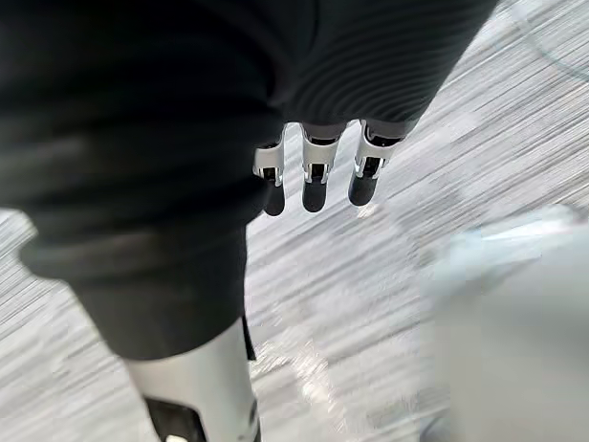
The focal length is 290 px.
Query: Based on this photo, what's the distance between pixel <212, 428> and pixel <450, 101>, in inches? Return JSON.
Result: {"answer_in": 25.5}
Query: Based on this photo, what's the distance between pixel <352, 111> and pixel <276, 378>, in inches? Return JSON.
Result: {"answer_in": 22.4}
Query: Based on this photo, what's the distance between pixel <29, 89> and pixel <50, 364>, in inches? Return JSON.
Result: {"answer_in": 38.7}
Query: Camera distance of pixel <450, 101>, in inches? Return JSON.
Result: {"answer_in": 22.1}
